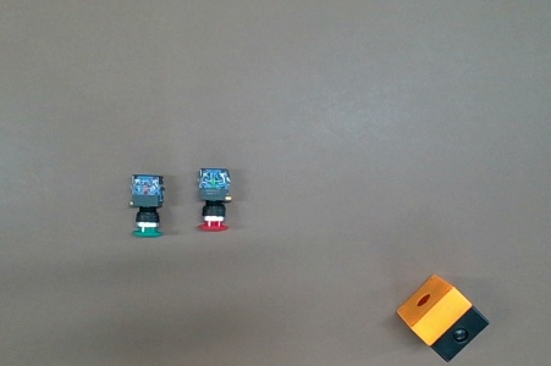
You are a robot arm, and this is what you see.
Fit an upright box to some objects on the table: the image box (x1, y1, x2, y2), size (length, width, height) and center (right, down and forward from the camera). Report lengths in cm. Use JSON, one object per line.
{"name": "orange and black block", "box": [397, 276, 489, 362], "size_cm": [7.5, 7.1, 8.2], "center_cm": [20.8, 16.6, 58.8]}
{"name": "small blue robot figurine", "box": [130, 174, 164, 238], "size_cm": [7.8, 3.8, 3.3], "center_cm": [-16.4, 2.8, 61.4]}
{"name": "small blue robot figurine", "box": [199, 168, 231, 232], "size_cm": [7.8, 3.5, 2.8], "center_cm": [-7.7, 2.1, 61.5]}

